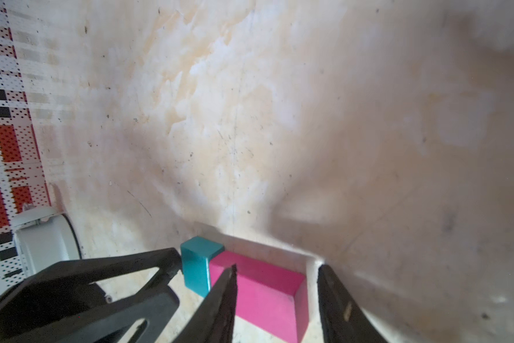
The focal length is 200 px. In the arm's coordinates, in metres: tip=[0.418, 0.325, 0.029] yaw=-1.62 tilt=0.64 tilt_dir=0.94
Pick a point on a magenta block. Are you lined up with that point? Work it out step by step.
Magenta block: pixel (265, 296)
Going straight down, the gripper lands at: (282, 275)
Offset right in the image ≈ -0.007 m
Offset up in the image ≈ -0.009 m
Image right, in the arm's axes = (cos(yaw), sin(yaw)) = (cos(-1.62), sin(-1.62)) = (-0.049, -0.999)
Image up, in the arm's axes = (-sin(yaw), cos(yaw)) = (0.999, -0.049)
Move = offset right × image right + offset up × image up = -0.007 × (-0.049, -0.999) + (-0.009) × (0.999, -0.049) = (-0.009, 0.007) m
New position = tip + move = (0.418, 0.325) + (-0.009, 0.007) = (0.409, 0.332) m
Distance to move = √((-0.009)² + 0.007²) = 0.011 m
Lined up (within 0.02 m)? 0.011 < 0.02, so yes
